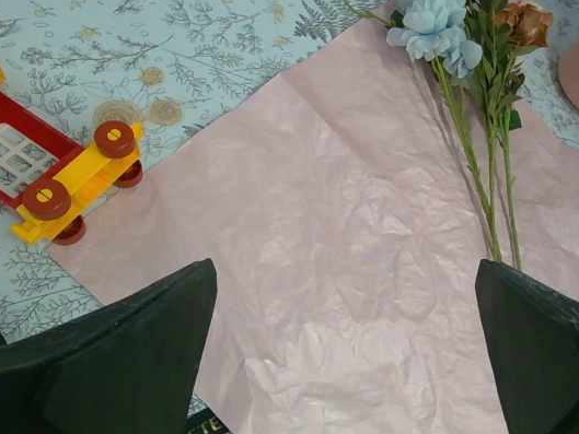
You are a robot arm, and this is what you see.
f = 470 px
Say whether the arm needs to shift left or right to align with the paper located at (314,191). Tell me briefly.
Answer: Easy: left.
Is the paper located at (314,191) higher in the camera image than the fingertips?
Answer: Yes.
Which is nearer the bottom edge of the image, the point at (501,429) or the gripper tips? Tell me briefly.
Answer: The point at (501,429) is nearer the bottom of the image than the gripper tips.
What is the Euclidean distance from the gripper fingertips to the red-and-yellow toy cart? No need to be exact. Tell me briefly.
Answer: The fingertips are 28 centimeters from the red-and-yellow toy cart.
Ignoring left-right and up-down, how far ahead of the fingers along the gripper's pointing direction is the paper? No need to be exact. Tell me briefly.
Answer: 23 centimeters in the pointing direction.
